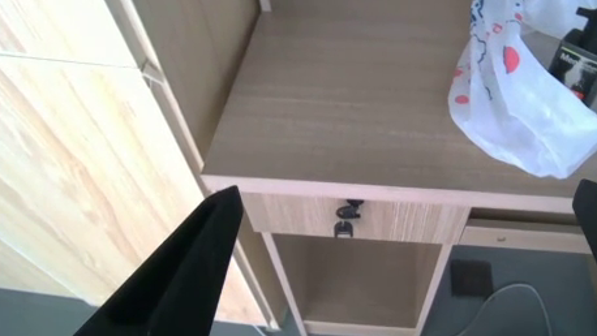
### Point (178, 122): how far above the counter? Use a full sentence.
Point (178, 122) is 2.4 centimeters above the counter.

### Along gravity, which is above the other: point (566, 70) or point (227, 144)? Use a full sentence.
Of point (566, 70) and point (227, 144), point (566, 70) is higher.

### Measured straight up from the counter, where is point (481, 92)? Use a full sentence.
Measured up from the counter, point (481, 92) is at 5.3 centimeters.

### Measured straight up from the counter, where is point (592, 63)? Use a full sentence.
Relative to the counter, the height of point (592, 63) is 8.6 centimeters.

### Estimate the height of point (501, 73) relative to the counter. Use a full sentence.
Point (501, 73) is 7.9 centimeters above the counter.

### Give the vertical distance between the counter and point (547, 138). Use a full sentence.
Measured up from the counter, point (547, 138) is at 5.7 centimeters.

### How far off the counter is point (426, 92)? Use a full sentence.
Relative to the counter, the height of point (426, 92) is 0.0 centimeters.

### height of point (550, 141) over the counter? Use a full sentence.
Point (550, 141) is 5.6 centimeters above the counter.

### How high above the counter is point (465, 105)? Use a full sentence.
Relative to the counter, the height of point (465, 105) is 4.4 centimeters.

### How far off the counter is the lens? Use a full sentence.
The camera is 37.2 centimeters above the counter.

